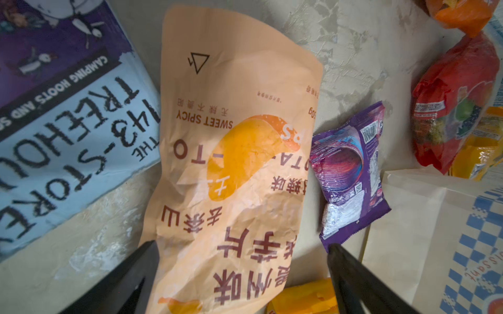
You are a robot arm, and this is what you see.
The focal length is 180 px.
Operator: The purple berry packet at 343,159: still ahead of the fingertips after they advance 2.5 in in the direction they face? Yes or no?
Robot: yes
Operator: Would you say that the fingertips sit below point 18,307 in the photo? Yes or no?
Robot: no
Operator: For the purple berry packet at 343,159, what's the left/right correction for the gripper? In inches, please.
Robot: right by 5.0
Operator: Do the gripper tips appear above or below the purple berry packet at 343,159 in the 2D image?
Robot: below
